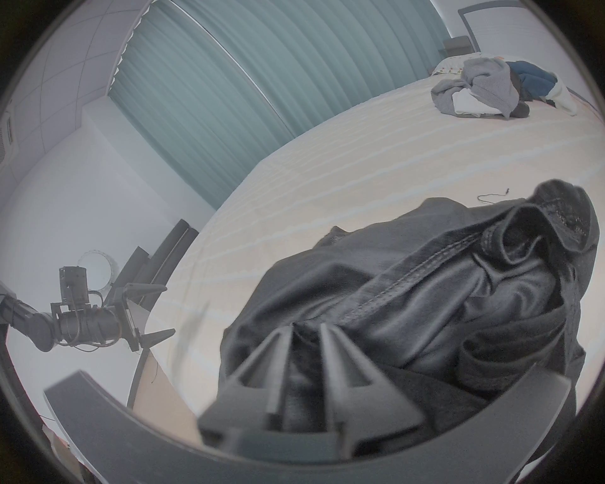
### From this vantage point, how far off is the point at (x=328, y=144)?
The point at (x=328, y=144) sits about 50.0 cm away.

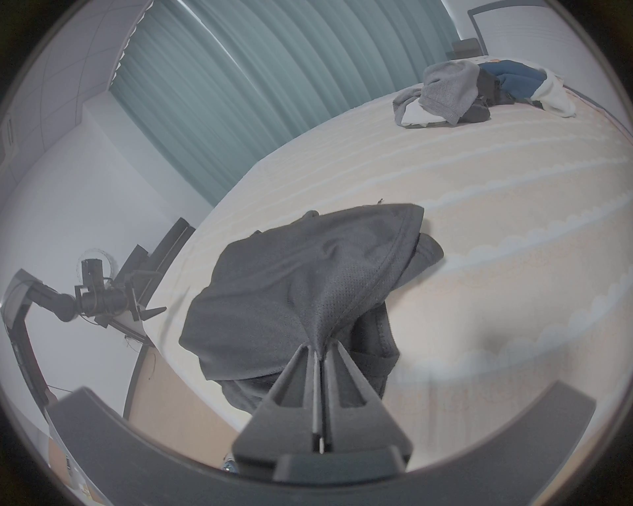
### From this vantage point, how far off is the point at (x=244, y=156)?
The point at (x=244, y=156) sits about 163.6 cm away.

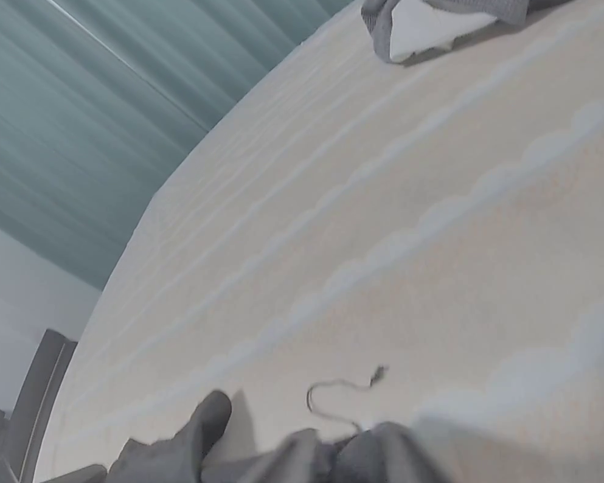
### From this vantage point, how far off is the point at (x=317, y=246)?
The point at (x=317, y=246) sits about 19.3 cm away.

